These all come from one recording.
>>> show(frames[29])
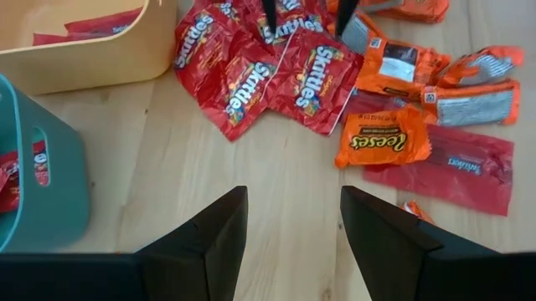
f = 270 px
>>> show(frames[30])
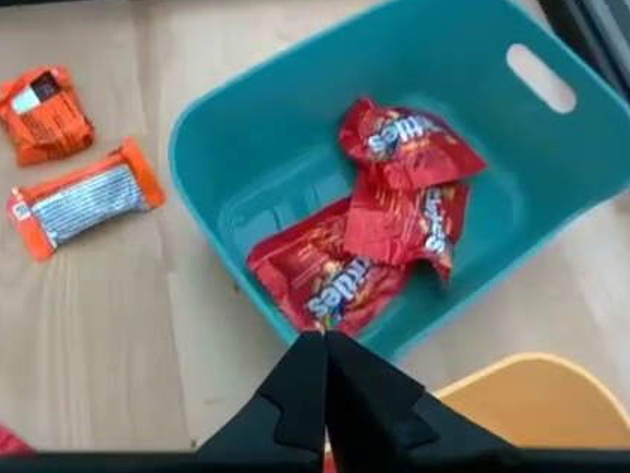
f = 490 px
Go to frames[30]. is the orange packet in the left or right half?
Left
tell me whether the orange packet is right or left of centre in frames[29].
Right
